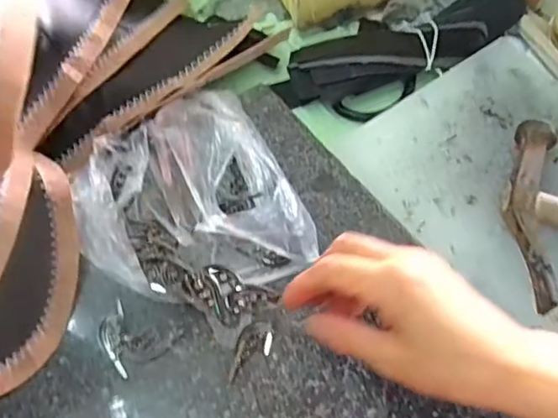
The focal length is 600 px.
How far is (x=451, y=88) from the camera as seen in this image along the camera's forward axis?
1.590 feet

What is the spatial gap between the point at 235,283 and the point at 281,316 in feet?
0.124

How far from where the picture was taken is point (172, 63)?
0.482m

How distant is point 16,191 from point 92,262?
0.211 ft

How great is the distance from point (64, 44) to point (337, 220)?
239 mm

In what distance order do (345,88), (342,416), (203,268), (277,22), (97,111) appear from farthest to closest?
1. (277,22)
2. (345,88)
3. (97,111)
4. (203,268)
5. (342,416)

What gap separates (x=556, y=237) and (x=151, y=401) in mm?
295

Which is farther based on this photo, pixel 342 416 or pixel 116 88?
pixel 116 88

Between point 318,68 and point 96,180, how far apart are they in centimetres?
20.8

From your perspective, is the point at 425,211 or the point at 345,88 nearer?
the point at 425,211

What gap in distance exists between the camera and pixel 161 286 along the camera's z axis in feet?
1.278

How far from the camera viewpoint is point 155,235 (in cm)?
40.9

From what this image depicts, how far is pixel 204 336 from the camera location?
0.377 meters

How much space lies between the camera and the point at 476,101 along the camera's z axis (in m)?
0.479

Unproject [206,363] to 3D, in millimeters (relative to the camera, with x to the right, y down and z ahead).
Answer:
(-45, 96, 370)

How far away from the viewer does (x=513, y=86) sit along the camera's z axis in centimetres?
48.7

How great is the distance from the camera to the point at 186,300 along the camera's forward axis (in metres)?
0.386

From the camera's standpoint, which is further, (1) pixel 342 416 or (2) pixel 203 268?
(2) pixel 203 268

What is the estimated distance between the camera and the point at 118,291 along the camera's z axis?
386 millimetres

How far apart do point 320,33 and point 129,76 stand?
0.187 metres

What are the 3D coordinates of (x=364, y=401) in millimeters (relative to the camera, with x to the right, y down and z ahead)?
(51, 116, 360)

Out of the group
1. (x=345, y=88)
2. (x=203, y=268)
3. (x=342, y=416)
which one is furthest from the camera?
(x=345, y=88)

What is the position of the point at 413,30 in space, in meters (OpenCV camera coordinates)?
(0.115, -0.152, 0.511)
